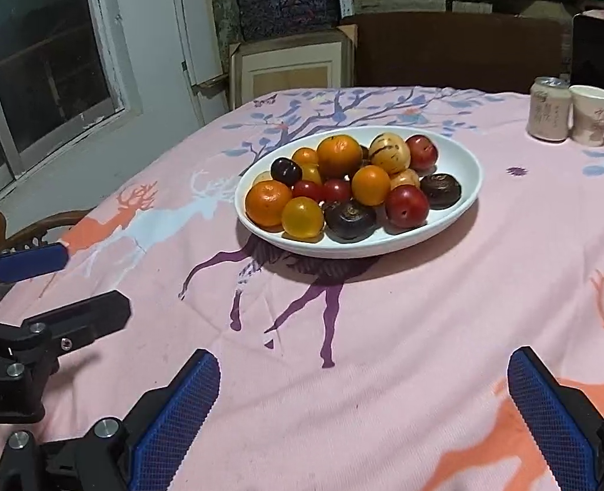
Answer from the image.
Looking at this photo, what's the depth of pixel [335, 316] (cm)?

26.4 cm

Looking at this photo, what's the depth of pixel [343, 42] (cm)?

132.3 cm

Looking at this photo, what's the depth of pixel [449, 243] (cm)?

29.9 cm

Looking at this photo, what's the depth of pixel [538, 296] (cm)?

22.7 cm

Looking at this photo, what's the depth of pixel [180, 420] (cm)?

8.5 cm

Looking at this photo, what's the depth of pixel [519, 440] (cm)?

15.6 cm

